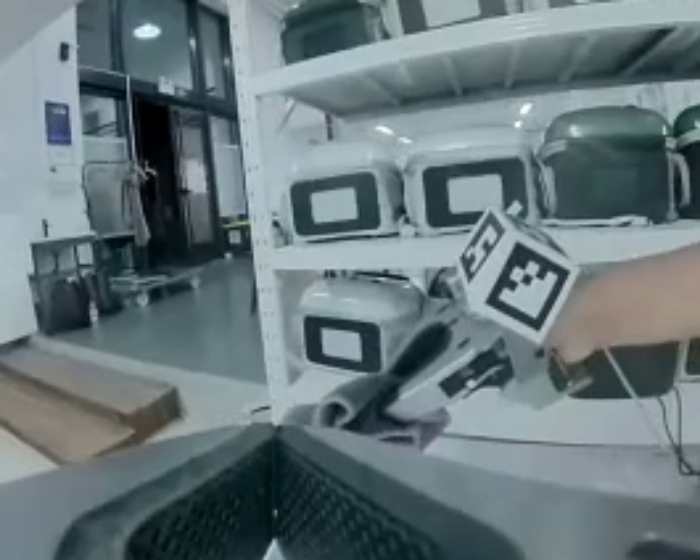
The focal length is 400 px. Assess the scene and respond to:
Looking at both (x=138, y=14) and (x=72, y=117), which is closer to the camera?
(x=72, y=117)

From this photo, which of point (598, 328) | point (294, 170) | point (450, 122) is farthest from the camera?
point (450, 122)

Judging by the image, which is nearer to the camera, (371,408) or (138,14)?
(371,408)

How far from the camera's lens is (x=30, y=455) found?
1.59 meters

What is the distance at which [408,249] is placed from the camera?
827 mm

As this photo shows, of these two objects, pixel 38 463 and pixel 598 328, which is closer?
pixel 598 328

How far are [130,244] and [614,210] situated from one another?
4.78 metres

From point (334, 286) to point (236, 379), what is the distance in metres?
1.10

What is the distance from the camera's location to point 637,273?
0.993ft

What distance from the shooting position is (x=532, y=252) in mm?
282

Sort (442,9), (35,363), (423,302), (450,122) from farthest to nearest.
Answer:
(35,363) > (450,122) > (423,302) > (442,9)

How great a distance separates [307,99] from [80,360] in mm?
2428

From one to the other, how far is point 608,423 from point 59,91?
4778 millimetres

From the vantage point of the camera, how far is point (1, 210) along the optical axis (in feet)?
8.53

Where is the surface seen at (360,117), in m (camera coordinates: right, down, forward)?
(0.050, -0.573, 1.352)

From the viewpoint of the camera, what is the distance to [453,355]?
1.070 ft

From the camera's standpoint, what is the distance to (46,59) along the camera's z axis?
2.94m

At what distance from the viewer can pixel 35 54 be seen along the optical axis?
281.9 centimetres

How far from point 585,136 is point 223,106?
6612 mm

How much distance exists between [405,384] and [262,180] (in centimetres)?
67.7

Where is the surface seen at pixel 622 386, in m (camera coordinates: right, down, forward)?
(0.614, 0.245, 0.838)

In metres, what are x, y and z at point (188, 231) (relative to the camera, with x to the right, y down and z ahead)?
(-2.354, -0.705, 5.489)

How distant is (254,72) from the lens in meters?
0.84
